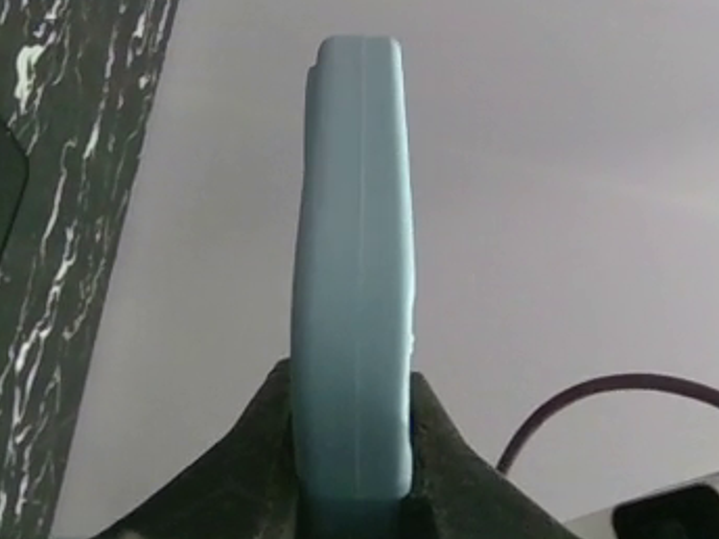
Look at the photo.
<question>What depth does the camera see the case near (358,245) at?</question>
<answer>The depth is 10.1 cm.</answer>
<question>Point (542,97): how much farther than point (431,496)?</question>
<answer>Roughly 71.1 cm farther from the camera.</answer>
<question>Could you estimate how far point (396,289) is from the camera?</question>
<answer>The camera is 9.8 cm from point (396,289).</answer>
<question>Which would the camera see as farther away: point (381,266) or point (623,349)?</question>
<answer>Probably point (623,349).</answer>
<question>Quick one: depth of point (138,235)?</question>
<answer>About 79.6 cm.</answer>
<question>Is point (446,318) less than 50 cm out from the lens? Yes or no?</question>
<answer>No</answer>
